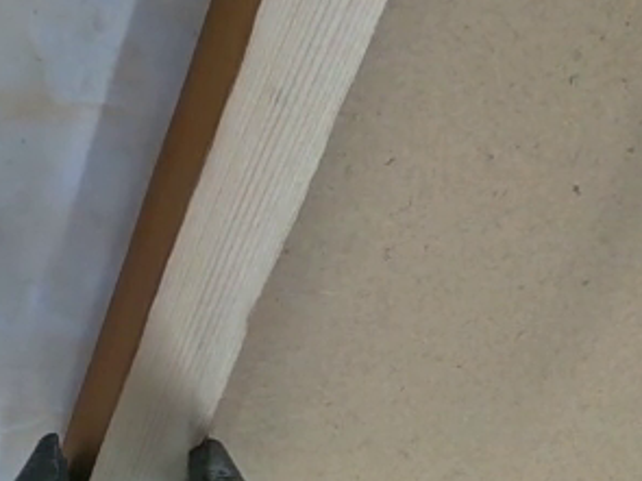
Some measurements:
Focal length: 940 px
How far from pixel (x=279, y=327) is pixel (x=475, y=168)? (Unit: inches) 1.5 inches.
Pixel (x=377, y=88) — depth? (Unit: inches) 5.6 inches.
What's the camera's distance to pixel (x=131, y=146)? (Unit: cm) 13.4 centimeters.
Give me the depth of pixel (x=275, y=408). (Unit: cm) 16.1 centimeters.
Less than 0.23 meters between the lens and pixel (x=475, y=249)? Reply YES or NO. YES.
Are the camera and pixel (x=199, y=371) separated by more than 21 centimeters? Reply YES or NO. NO.
